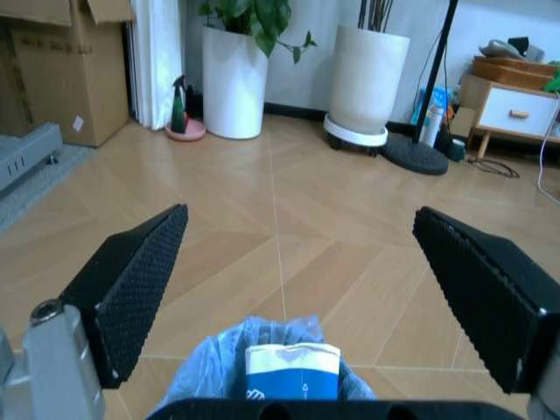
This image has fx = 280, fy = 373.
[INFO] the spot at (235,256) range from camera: 888 mm
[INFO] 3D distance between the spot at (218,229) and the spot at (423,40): 1868 mm
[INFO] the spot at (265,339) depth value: 380 mm
